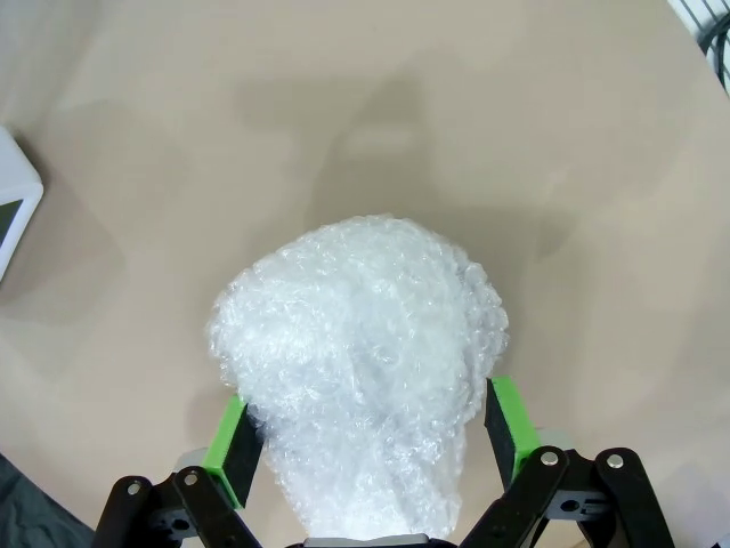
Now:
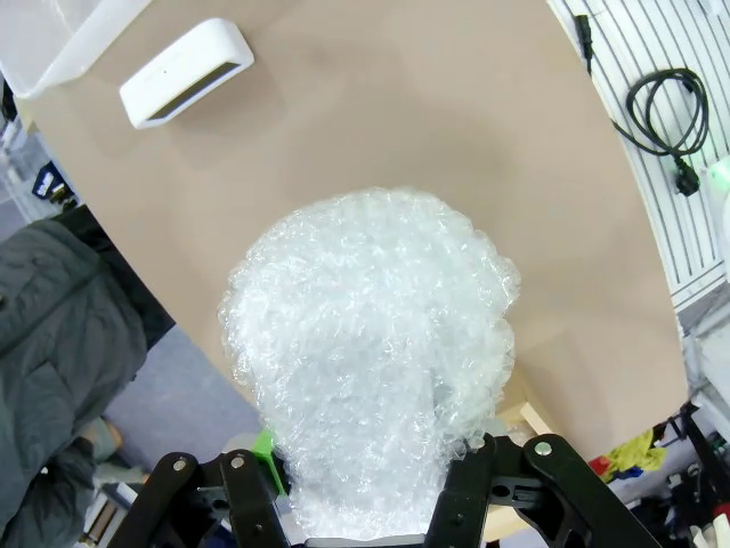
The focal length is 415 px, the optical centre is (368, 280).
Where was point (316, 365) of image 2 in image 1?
moved
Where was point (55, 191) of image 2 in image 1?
hidden
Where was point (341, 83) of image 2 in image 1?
[201, 178]
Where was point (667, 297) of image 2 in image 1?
out of view
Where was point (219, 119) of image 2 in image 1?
[40, 296]
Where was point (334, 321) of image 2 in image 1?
moved
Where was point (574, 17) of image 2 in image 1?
out of view
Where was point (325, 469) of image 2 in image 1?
moved
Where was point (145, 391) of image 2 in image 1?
hidden
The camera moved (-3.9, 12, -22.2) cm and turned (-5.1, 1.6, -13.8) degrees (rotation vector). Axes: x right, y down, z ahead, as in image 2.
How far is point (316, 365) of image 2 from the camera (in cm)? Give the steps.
Same point in image 1: it moved, so can't triangulate
Estimated depth ≈ 10.1 cm
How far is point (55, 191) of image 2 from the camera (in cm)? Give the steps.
Same point in image 1: hidden, so can't triangulate
Estimated depth ≈ 135.0 cm
